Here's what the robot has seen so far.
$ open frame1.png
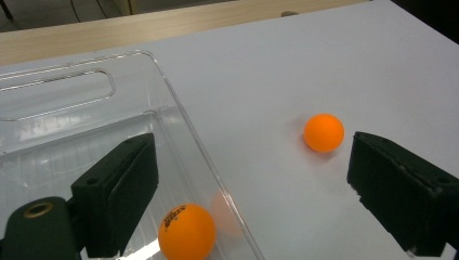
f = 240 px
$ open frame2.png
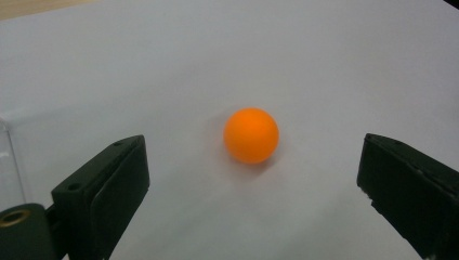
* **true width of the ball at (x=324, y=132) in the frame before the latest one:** 4 cm
